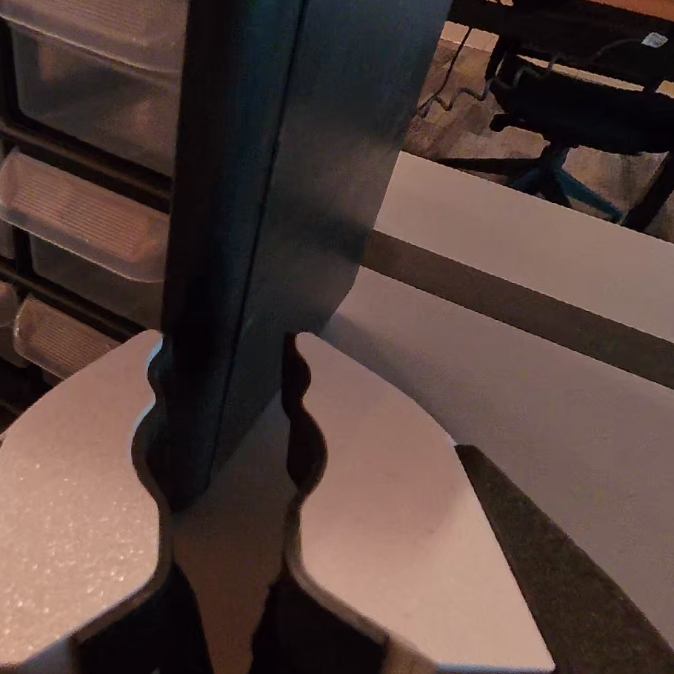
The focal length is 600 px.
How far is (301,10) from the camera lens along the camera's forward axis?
0.11m

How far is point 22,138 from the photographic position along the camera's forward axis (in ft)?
0.46

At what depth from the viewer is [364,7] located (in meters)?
0.14

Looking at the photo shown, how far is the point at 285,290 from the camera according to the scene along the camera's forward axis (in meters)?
0.17

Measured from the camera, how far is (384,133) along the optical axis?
21.1cm

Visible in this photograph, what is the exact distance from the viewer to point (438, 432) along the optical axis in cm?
10.1

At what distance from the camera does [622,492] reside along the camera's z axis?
0.27m

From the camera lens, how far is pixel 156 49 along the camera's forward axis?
0.11m

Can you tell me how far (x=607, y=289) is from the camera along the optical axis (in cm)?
41.1
